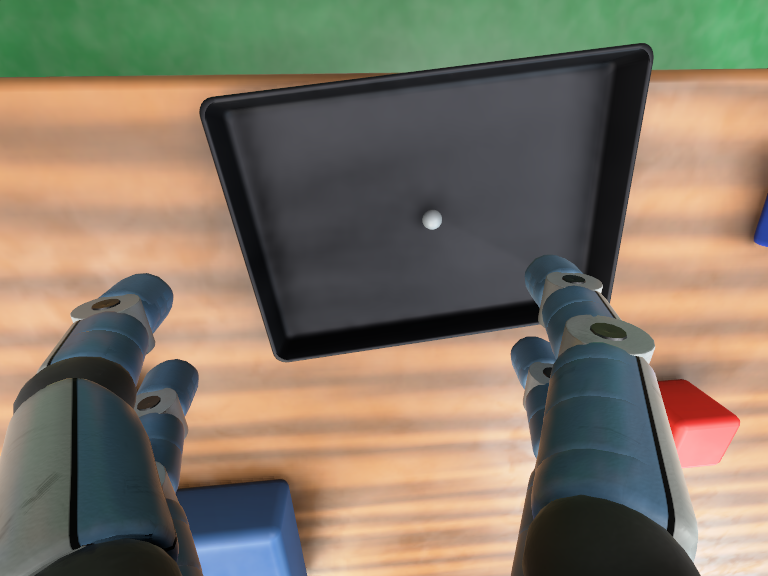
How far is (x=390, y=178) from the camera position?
0.650ft

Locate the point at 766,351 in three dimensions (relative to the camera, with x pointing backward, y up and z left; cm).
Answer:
(-28.4, -5.4, -32.5)

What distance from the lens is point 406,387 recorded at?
0.266 metres

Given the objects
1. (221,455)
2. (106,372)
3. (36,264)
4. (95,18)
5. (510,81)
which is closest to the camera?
(106,372)

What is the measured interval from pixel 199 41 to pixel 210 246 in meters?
0.953

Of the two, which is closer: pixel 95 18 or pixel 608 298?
pixel 608 298

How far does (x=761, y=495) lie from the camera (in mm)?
371

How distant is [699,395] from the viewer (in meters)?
0.265

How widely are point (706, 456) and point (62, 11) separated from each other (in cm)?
140.5

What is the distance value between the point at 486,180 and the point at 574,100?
6.3 centimetres

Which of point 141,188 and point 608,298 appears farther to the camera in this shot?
point 608,298

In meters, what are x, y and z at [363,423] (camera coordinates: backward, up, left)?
(-0.277, -0.112, 0.017)

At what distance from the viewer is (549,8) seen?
88.8 centimetres

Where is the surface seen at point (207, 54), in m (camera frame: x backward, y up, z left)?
(-0.864, 0.603, 0.456)

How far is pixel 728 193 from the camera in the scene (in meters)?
0.224

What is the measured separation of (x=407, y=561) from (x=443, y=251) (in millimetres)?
351

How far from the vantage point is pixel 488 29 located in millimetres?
895

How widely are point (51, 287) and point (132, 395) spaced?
0.206 meters

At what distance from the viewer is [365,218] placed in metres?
0.206

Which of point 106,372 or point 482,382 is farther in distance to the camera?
point 482,382

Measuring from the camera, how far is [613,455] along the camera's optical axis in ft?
0.151

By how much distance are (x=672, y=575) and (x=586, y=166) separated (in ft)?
0.726

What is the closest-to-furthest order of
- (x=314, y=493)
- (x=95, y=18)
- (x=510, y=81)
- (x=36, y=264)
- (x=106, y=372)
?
1. (x=106, y=372)
2. (x=510, y=81)
3. (x=36, y=264)
4. (x=314, y=493)
5. (x=95, y=18)
